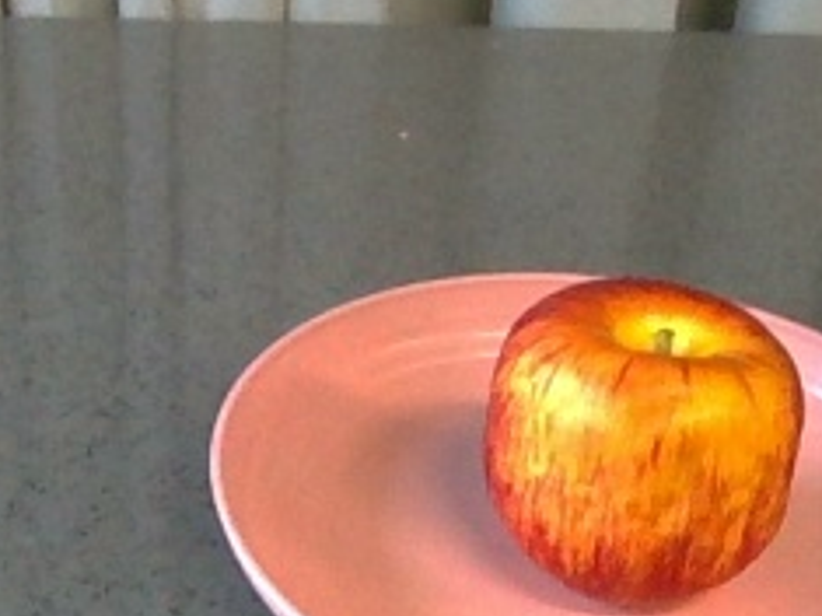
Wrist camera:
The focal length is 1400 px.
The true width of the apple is 0.07 m.
